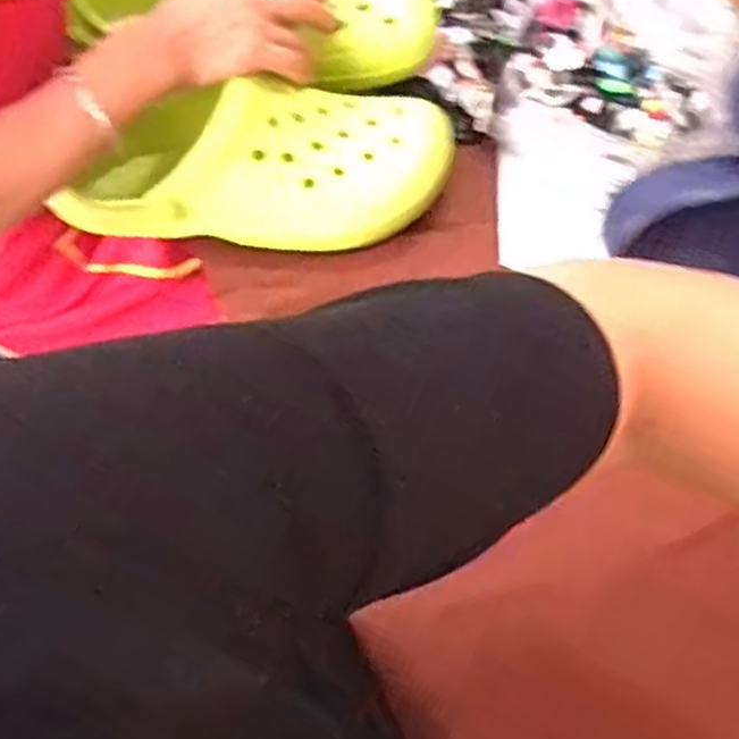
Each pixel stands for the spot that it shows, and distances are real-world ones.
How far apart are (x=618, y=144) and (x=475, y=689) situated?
40.6cm

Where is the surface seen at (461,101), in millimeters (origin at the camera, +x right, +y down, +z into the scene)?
(73, -213, 652)

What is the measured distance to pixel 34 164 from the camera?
1.650 feet

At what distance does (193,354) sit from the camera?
8.25 inches

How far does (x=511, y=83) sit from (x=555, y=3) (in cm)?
8.8

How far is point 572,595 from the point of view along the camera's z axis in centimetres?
50.8

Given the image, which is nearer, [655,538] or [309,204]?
[655,538]

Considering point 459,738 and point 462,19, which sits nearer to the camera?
point 459,738

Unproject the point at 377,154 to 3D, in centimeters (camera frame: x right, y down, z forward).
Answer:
(0.6, -15.3, 58.9)

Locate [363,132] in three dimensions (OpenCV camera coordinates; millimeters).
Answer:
(-4, -170, 592)

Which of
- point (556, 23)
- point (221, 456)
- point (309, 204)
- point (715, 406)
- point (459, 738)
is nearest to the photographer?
point (221, 456)

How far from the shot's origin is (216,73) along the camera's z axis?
1.817ft

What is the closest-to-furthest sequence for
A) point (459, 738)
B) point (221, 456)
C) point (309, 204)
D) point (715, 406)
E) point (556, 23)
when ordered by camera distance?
point (221, 456) < point (715, 406) < point (459, 738) < point (309, 204) < point (556, 23)

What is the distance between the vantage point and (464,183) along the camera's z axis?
0.64 m

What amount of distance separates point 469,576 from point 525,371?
0.26 meters

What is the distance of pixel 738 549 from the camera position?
0.51m

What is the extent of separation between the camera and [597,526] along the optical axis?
52.6cm

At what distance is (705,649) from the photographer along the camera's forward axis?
49.2cm

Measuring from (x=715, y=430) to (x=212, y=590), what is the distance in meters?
0.19

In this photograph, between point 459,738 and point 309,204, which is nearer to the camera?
point 459,738

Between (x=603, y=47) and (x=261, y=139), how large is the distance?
0.962ft

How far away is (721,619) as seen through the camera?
498mm

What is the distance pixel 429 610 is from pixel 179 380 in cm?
33.1
